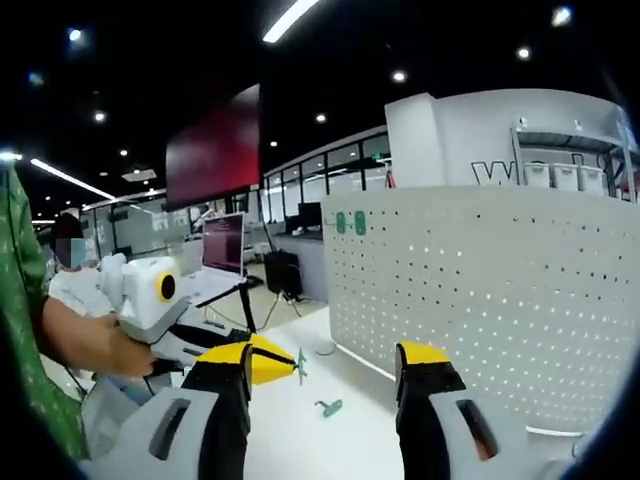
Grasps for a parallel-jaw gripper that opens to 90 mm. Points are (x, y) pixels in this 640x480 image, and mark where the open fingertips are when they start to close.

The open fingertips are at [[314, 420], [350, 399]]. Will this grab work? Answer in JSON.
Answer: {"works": true}

